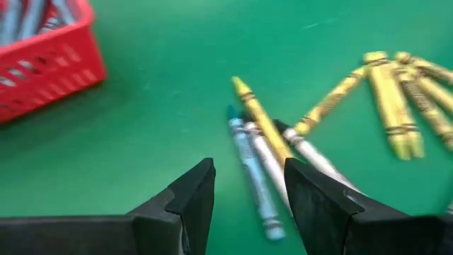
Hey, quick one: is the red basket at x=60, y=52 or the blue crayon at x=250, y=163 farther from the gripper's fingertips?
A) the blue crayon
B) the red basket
B
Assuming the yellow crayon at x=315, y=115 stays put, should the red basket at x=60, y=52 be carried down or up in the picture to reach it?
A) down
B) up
A
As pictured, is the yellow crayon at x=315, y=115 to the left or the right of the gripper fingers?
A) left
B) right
B
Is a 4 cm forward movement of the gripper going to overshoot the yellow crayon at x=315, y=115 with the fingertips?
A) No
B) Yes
A
